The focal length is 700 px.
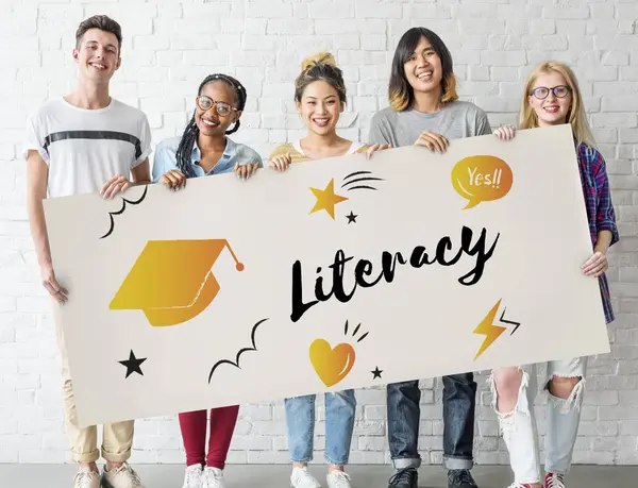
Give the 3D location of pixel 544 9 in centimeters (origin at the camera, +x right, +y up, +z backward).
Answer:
(90, 94, -281)

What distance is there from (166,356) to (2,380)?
3.81ft

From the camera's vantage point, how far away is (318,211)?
84.0 inches

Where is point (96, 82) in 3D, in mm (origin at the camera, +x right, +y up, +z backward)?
(-727, 528, -2297)

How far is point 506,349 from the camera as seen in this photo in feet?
7.11

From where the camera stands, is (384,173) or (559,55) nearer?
(384,173)

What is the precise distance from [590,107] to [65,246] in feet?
6.74

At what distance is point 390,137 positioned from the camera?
2.38m

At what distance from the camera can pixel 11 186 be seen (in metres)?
2.83

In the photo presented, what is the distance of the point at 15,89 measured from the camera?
2.82 m

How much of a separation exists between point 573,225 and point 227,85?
118 centimetres

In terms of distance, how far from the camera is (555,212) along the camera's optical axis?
2170 millimetres

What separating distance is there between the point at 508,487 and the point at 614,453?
80cm

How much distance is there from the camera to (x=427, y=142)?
2152 millimetres

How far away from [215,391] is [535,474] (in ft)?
3.34

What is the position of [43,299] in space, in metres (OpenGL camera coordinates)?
(-1.12, -0.22, -2.85)

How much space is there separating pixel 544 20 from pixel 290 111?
108 centimetres

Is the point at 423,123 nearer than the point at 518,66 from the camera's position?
Yes

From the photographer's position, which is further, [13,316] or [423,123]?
[13,316]

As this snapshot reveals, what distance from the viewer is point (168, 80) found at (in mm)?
2820

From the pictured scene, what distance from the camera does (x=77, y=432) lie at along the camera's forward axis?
2350mm
